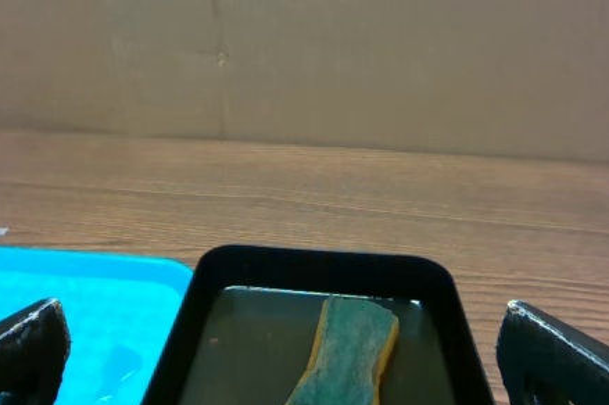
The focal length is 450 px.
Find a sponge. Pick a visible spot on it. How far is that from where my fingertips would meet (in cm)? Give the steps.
Where the fingertips would meet: pixel (279, 324), depth: about 9.5 cm
Sponge: pixel (357, 333), depth: about 29.2 cm
Forward = object depth - fingertip depth = 29.2 - 9.5 = 19.7 cm
Right of the fingertips: about 5.0 cm
Down from the fingertips: about 7.9 cm
Total distance = sqrt(forward^2 + right^2 + down^2) = sqrt(19.7^2 + 5.0^2 + 7.9^2) = 21.8 cm
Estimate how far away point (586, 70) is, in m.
0.56
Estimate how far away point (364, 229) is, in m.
0.46
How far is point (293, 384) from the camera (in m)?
0.29
